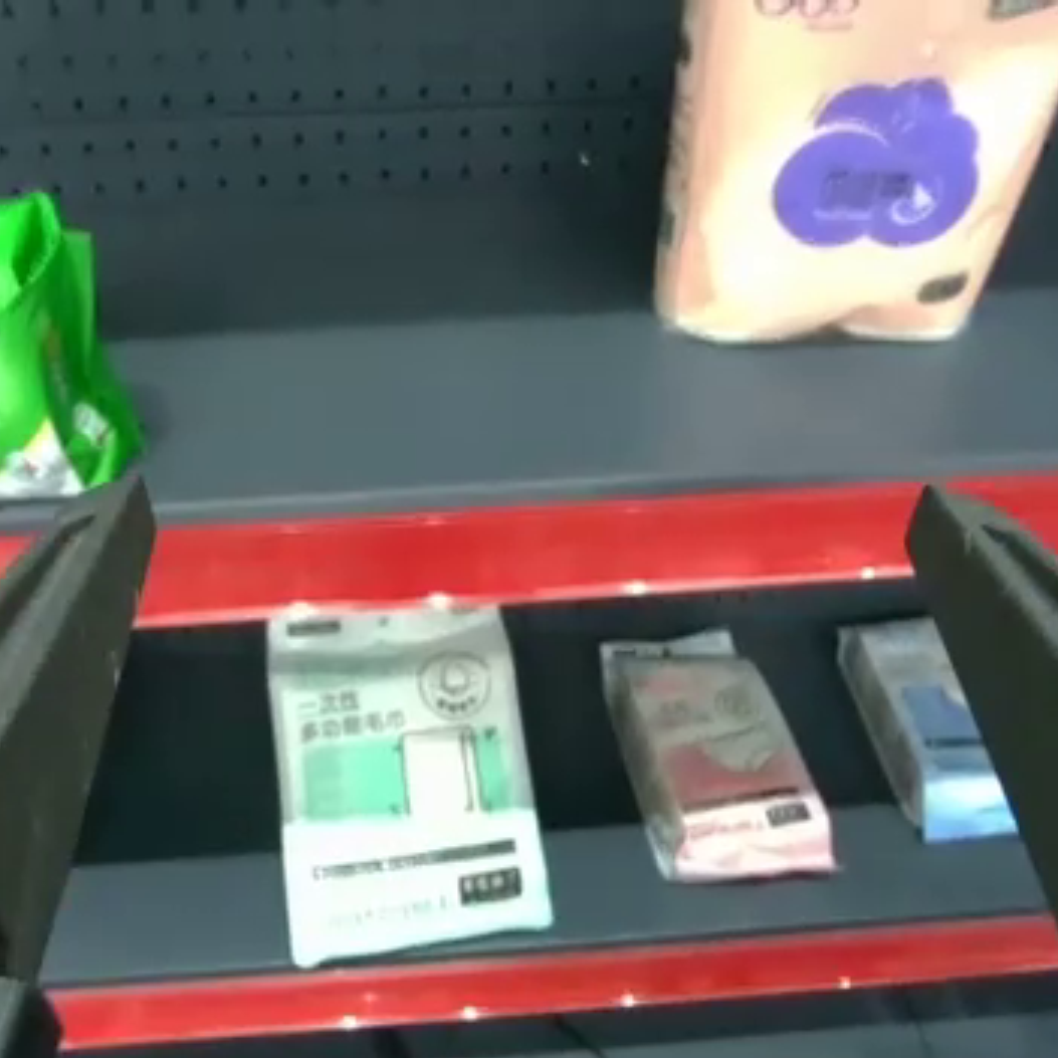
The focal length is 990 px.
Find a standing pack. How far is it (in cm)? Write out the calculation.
Position in the image: (872, 167)
Edge pixels: (667, 170), (1032, 170)
Apparent size = 1032 - 667 = 365 px
True size ~ 15.0 cm
Distance from the camera = focal length * true size / apparent size = 990 * 15.0 / 365 = 40.7 cm
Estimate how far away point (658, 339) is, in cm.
47.8
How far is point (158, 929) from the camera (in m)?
0.73
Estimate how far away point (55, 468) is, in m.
0.39
